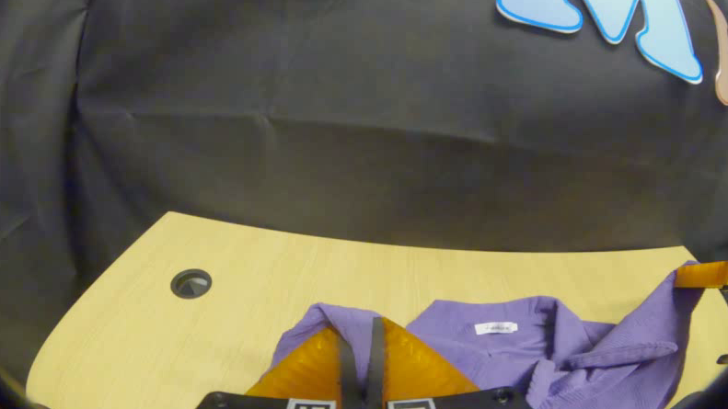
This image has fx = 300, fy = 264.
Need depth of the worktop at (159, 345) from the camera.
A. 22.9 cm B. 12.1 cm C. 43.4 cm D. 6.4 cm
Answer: A.
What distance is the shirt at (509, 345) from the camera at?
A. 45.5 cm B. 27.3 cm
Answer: B.
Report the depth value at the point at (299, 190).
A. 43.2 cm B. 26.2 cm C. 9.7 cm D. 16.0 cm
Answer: A.
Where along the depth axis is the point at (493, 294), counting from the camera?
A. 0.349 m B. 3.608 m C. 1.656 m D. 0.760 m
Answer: A.
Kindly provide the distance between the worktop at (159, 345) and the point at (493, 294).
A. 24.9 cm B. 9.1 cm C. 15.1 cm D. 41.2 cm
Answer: D.
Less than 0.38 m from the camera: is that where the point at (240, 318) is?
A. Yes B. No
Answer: A.
